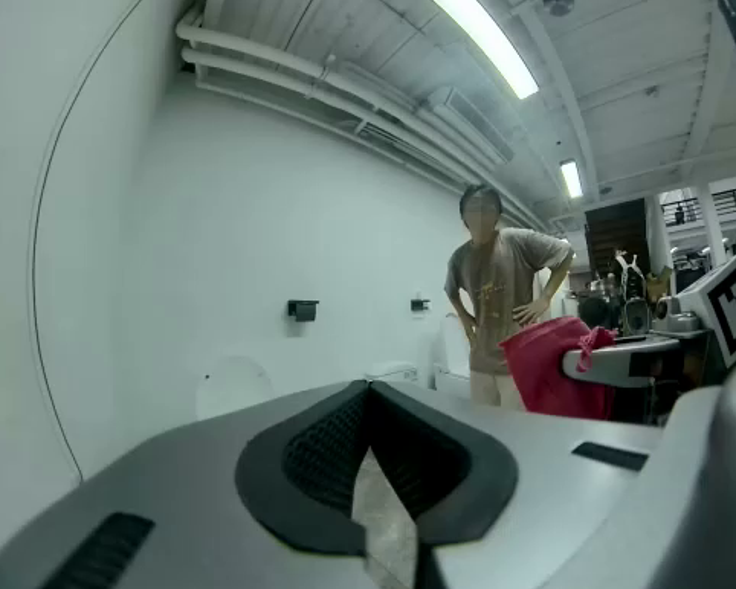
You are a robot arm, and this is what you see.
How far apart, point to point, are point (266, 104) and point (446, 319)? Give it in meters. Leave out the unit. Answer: 2.36
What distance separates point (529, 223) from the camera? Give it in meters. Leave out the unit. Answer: 3.72
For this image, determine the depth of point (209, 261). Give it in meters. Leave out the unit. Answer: 1.17
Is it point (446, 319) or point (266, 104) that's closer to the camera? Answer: point (266, 104)
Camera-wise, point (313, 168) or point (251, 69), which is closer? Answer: point (251, 69)
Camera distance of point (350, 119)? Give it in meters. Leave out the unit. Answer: 1.66
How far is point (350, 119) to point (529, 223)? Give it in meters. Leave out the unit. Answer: 3.83
